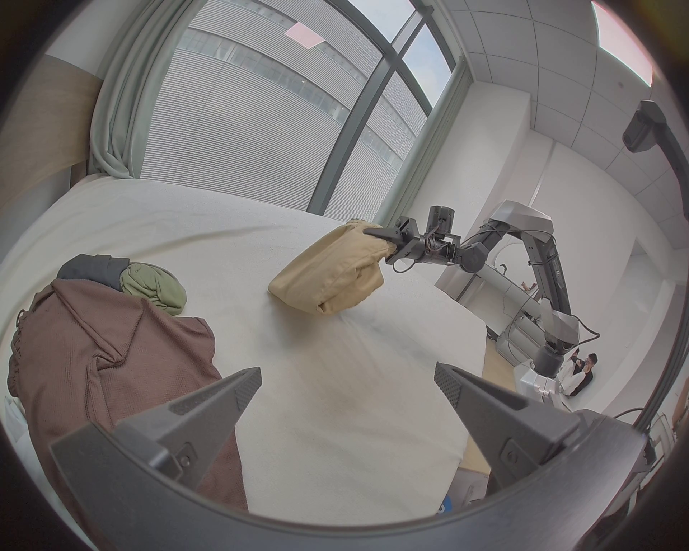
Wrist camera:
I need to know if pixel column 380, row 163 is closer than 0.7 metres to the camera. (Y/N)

N.

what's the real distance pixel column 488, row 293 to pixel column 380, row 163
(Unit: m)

2.16

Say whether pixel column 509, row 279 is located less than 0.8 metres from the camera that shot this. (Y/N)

N.

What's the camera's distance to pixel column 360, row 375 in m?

0.33

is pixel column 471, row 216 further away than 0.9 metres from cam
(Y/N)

Y.

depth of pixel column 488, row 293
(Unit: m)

2.13

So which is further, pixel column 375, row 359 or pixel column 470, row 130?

pixel column 470, row 130

